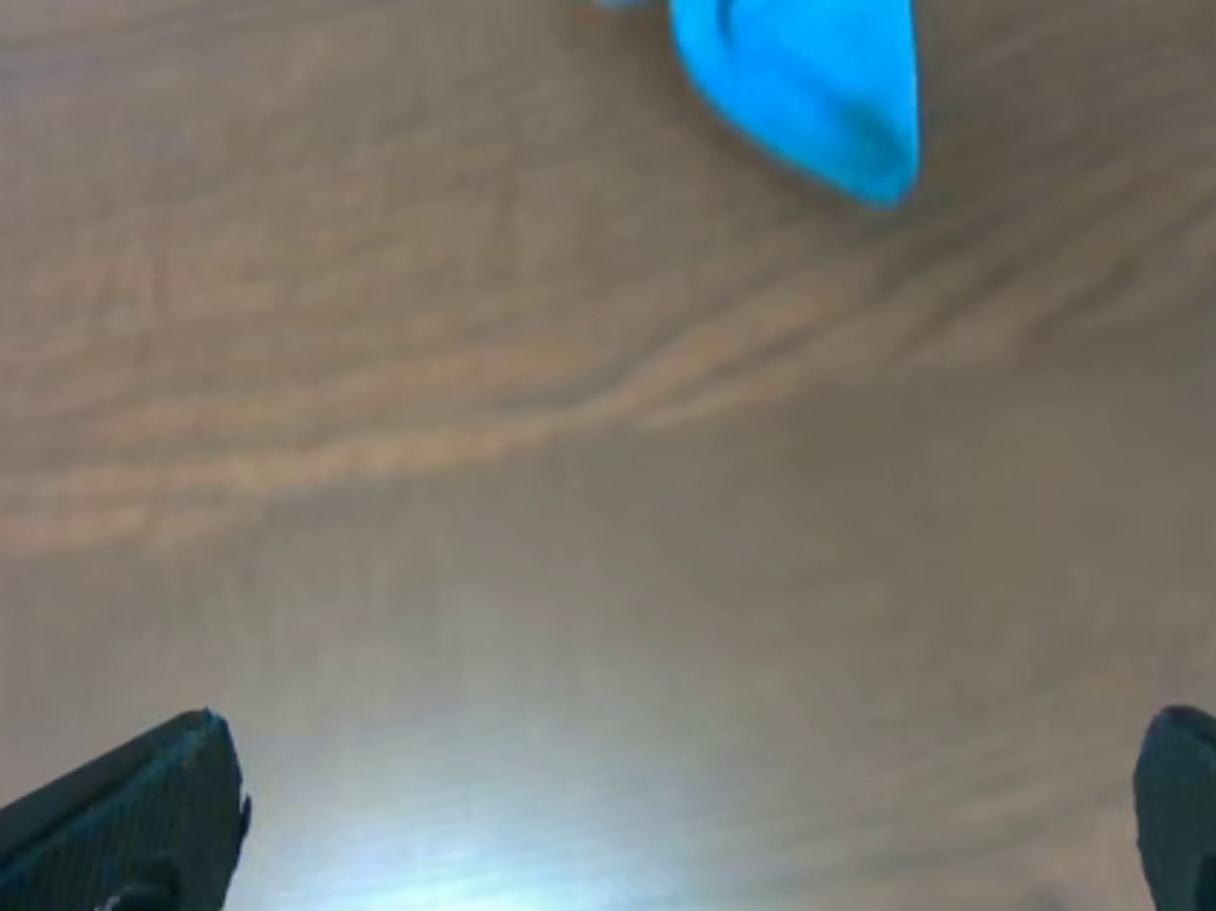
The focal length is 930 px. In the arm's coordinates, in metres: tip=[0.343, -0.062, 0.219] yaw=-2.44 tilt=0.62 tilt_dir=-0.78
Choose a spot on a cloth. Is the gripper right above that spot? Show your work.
Cloth: at (792, 24)
Going straight down, the gripper lands at: (716, 674)
Error right in the image ~ 0.028 m
Error up in the image ~ 0.237 m
Image right, in the arm's axes = (cos(yaw), sin(yaw)) = (cos(-2.44), sin(-2.44)) = (-0.764, -0.645)
Image up, in the arm's axes = (-sin(yaw), cos(yaw)) = (0.645, -0.764)
Move = error right * image right + error up * image up = 0.028 * (-0.764, -0.645) + 0.237 * (0.645, -0.764) = (0.131, -0.199) m
New position = tip + move = (0.343, -0.062) + (0.131, -0.199) = (0.474, -0.261) m
Distance to move = sqrt(0.131**2 + (-0.199)**2) = 0.238 m
Lined up (within 0.02 m)? 0.238 >= 0.02, so no
